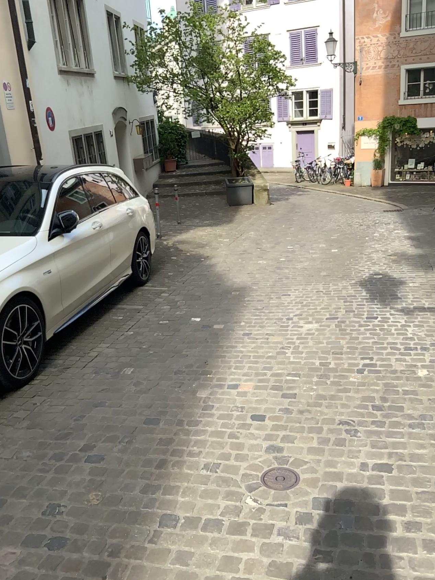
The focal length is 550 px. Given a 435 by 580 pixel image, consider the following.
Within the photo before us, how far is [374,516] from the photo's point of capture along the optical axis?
2.32 meters

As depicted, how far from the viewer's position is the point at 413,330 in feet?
14.2

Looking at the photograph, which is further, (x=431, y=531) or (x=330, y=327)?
(x=330, y=327)

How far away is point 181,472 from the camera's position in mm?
2733

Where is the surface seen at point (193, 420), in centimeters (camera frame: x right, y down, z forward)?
(-14, 77, 324)

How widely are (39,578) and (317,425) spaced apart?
5.24 feet

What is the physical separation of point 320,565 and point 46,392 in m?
2.32

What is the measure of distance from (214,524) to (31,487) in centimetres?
97

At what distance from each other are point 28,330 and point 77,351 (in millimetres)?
616

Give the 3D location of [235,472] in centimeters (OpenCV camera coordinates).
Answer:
(9, 89, 270)

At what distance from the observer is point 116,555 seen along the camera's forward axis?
87.4 inches

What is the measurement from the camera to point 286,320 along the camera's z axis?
15.9ft

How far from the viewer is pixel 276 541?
2.21m

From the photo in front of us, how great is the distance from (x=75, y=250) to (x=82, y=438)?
2.06 meters

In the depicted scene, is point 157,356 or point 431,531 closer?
point 431,531

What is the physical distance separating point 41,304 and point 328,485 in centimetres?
262

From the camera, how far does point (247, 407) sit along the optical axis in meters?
3.34

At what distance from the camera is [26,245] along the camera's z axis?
4481 mm

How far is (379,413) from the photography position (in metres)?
3.14

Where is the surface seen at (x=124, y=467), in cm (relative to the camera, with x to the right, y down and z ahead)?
(-48, 90, 282)
